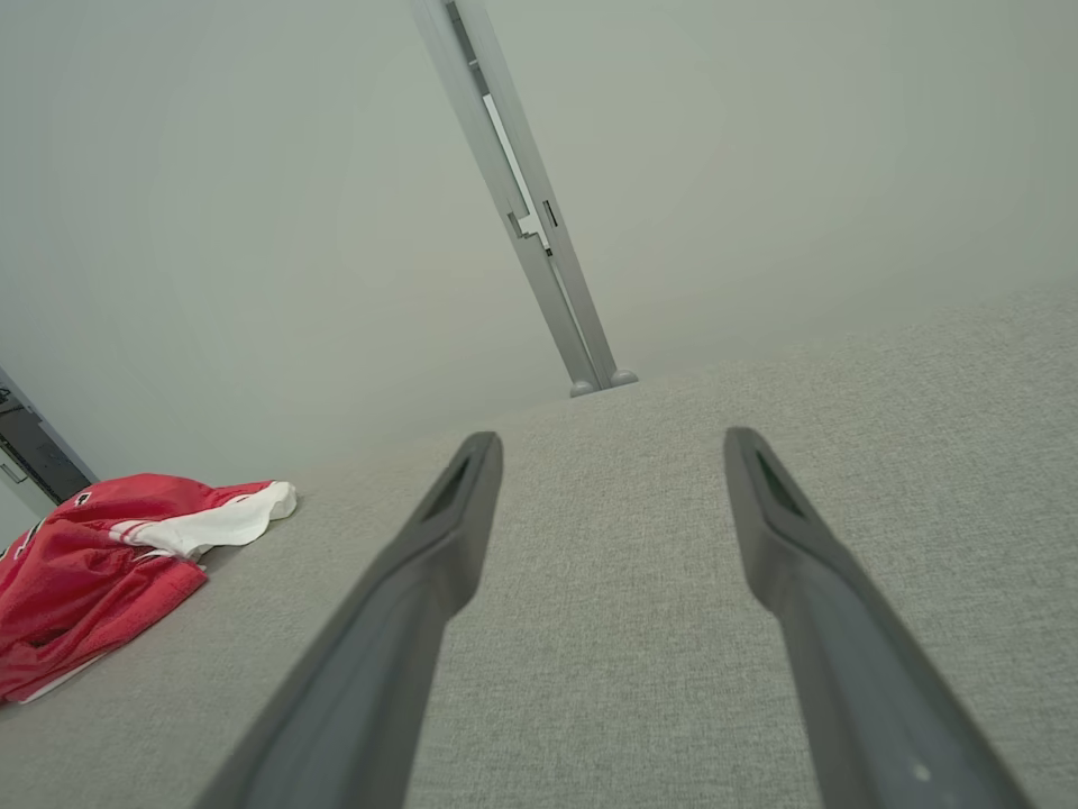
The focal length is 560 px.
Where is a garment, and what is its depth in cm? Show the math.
Position in the image: (96, 571)
Opposite edges: (38, 524), (123, 644)
Apparent span = sqrt((123 - 38)**2 + (644 - 524)**2) = 147 px
True span ~ 10.9 cm
Depth = focal length * true span / apparent span = 560 * 10.9 / 147 = 41.5 cm
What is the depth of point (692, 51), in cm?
61.5
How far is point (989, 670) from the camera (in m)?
0.189
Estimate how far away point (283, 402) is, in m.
0.919
